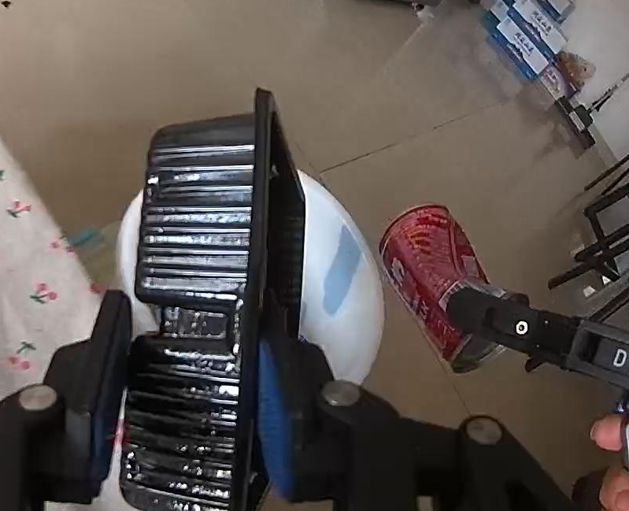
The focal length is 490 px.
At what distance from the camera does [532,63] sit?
2573 millimetres

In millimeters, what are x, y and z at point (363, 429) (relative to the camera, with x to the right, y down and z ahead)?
(9, 28, 76)

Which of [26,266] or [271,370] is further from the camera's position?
[26,266]

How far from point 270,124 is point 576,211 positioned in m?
2.123

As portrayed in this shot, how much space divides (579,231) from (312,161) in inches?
55.83

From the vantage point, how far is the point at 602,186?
2.410 metres

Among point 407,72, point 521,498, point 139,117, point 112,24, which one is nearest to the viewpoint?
point 521,498

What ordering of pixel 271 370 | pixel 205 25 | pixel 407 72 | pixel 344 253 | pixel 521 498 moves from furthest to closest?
pixel 407 72 > pixel 205 25 > pixel 344 253 > pixel 271 370 > pixel 521 498

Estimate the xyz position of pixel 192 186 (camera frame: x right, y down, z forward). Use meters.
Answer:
(-0.029, -0.017, 0.113)

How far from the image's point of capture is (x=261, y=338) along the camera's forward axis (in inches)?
4.09

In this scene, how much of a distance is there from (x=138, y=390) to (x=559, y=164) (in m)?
2.350

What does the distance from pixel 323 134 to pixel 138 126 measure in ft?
1.346

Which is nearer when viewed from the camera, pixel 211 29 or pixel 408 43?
pixel 211 29

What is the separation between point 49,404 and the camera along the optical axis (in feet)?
0.227

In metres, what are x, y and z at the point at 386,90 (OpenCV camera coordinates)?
(0.212, -0.438, 1.267)

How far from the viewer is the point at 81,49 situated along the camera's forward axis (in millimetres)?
690

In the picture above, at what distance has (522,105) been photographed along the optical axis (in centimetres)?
214.6

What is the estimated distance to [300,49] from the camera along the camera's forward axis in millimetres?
1104

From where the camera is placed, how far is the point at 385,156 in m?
1.080

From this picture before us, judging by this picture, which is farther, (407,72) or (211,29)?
(407,72)

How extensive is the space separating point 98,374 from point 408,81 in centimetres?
146.5

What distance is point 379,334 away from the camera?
0.334 metres

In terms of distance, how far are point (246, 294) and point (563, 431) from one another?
4.057 ft
